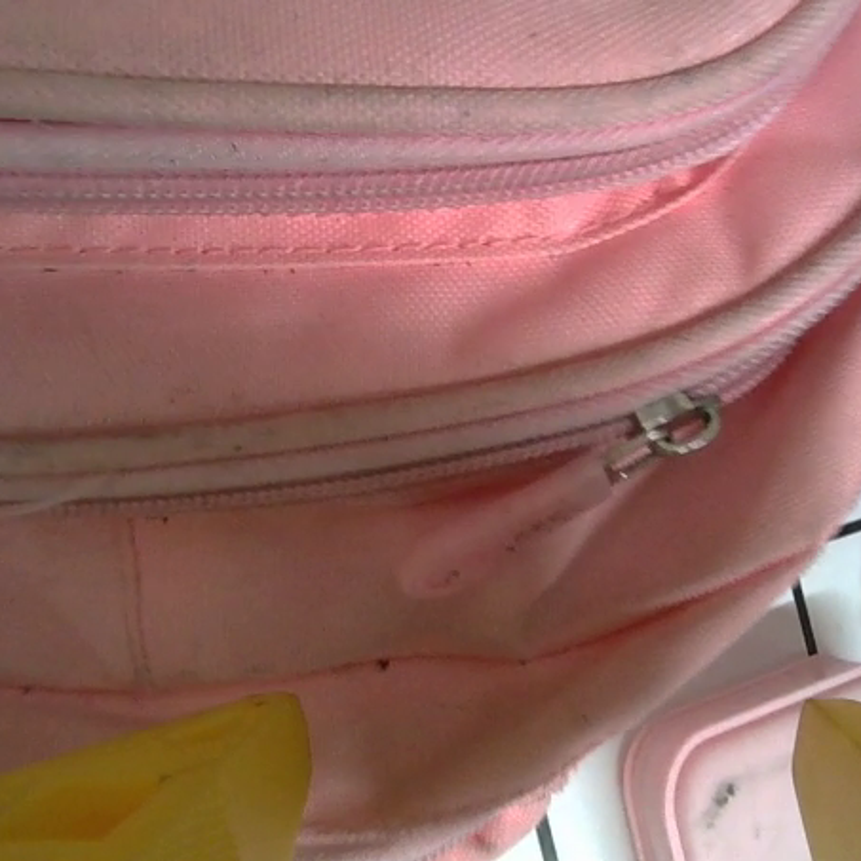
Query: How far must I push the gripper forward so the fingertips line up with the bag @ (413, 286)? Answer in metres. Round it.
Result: 0.03 metres
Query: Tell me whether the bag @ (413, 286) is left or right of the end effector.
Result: Left
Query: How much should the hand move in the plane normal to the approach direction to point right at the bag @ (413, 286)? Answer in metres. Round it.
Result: Left: 0.02 metres, up: 0.05 metres
